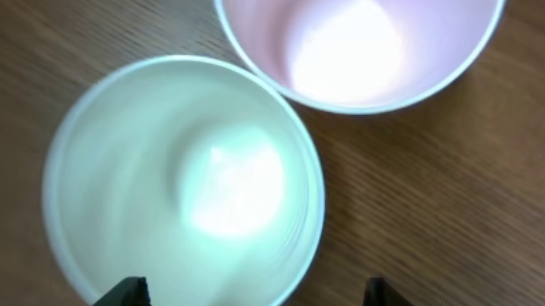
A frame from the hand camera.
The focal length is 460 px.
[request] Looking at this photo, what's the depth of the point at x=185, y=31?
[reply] 20.5 centimeters
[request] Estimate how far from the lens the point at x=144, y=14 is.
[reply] 20.6 centimeters
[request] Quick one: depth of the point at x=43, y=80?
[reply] 20.8 centimeters
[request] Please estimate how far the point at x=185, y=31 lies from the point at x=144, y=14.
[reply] 2.1 centimeters
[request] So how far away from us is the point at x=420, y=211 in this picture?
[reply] 20.4 centimeters
